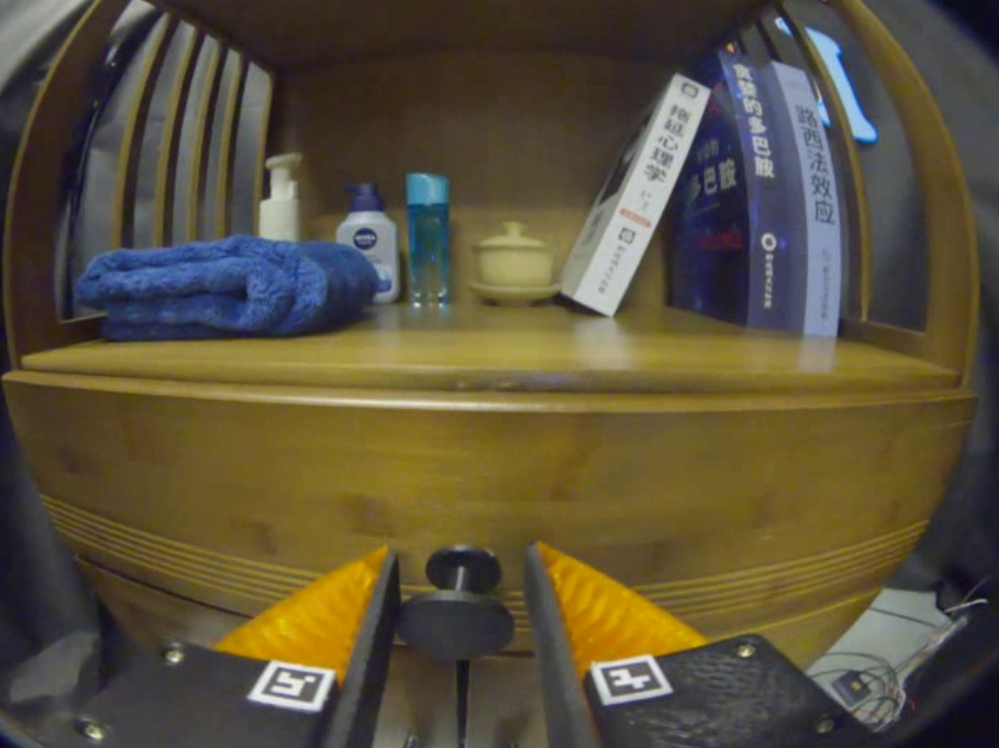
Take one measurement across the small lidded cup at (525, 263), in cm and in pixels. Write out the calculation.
Actual size ≈ 7.0 cm
Endpoints: (475, 263), (554, 263)
Size in the image = 554 − 475 = 79 px
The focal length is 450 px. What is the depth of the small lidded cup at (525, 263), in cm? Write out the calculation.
Depth = focal length × actual size ÷ size in the image = 450 × 7.0 ÷ 79 = 39.9 cm
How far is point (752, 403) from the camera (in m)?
0.141
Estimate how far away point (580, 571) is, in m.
0.119
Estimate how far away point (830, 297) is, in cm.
23.9
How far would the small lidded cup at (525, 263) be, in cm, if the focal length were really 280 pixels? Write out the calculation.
Depth = focal length × actual size ÷ size in the image = 280 × 7.0 ÷ 79 = 24.8 cm
